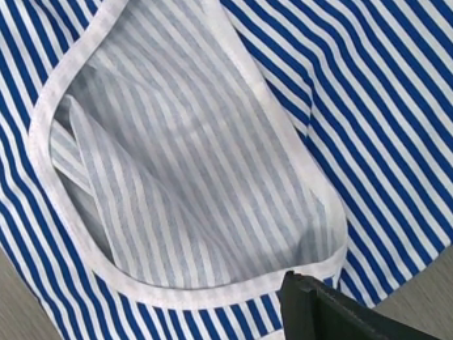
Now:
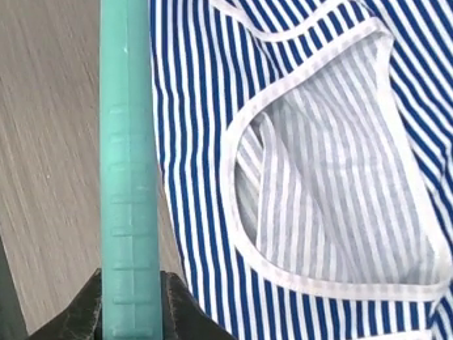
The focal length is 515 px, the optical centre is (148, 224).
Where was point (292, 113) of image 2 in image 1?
[109, 77]
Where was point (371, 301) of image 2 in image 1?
[263, 295]
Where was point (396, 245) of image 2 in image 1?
[277, 211]
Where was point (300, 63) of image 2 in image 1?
[95, 11]
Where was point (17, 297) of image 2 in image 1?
out of view
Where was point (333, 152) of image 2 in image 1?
[173, 114]
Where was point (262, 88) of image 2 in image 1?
[54, 63]
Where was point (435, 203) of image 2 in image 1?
[311, 143]
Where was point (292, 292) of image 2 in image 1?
[172, 311]
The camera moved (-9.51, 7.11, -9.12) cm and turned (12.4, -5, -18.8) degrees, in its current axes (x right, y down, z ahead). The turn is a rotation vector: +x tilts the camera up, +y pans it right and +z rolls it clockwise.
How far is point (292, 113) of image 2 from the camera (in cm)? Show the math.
In image 1: (109, 77)
Lens distortion: small
With the camera's turn undone = (109, 77) rotated by (-12.4, 5, 18.8) degrees = (184, 193)
Parallax in x = 184 − 292 = -108 px
Pixels from centre = 184 − 148 = 36 px
Depth = (focal length × move right − pixels from centre × move ahead) / parallax = (515 × (-9.51) − 36 × (-9.12)) / (-108) = (-4897.65 − (-328.32)) / (-108) = -4569.33 / (-108) = 42.3 cm
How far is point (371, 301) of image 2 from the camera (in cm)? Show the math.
In image 1: (263, 295)
Lens distortion: small
With the camera's turn undone = (263, 295) rotated by (-12.4, 5, 18.8) degrees = (269, 460)
Parallax in y = 460 − 301 = 159 px
Pixels from centre = 460 − 224 = 236 px
Depth = (focal length × move down − pixels from centre × move ahead) / parallax = (515 × 7.11 − 236 × (-9.12)) / 159 = (3661.65 − (-2152.32)) / 159 = 5813.97 / 159 = 36.6 cm
